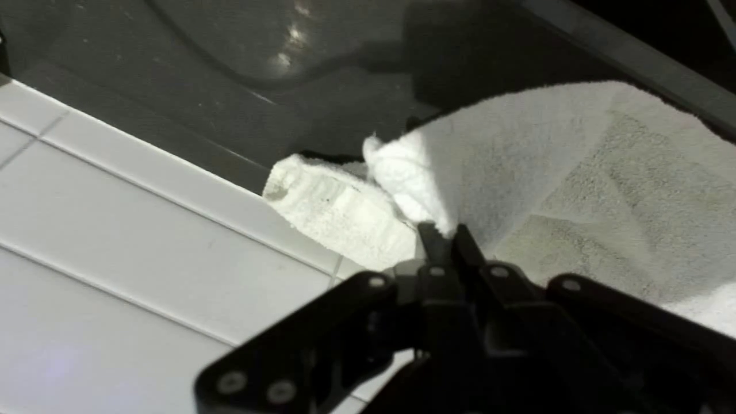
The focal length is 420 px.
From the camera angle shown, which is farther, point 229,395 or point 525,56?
point 525,56

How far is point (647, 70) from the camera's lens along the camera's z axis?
0.19 metres

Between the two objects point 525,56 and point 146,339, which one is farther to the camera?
point 146,339

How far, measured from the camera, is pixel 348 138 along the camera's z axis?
0.26m

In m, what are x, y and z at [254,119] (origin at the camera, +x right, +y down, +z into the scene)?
(-0.073, -0.056, 0.271)

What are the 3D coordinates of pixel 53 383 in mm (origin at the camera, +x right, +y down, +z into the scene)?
(-163, 91, 218)

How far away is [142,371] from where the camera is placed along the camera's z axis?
235 mm

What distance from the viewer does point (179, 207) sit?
0.29m

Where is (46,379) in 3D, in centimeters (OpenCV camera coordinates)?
(-16.6, 8.9, 21.8)

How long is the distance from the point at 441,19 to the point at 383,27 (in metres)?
0.03

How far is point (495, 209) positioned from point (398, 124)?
0.321 feet

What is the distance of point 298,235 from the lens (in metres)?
0.32

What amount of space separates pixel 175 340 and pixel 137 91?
0.16 meters

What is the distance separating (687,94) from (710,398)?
6.24 inches

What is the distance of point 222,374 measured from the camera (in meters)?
0.08

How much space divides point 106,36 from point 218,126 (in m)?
0.08

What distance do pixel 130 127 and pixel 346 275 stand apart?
0.19 m

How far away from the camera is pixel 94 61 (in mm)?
271

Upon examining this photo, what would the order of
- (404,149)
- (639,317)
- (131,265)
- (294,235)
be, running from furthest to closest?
(294,235) → (131,265) → (404,149) → (639,317)

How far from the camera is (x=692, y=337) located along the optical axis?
9.8 cm

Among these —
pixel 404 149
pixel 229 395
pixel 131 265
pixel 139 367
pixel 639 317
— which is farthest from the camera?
pixel 131 265

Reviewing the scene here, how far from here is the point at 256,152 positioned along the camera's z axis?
0.29 metres

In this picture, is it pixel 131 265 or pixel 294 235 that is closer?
pixel 131 265
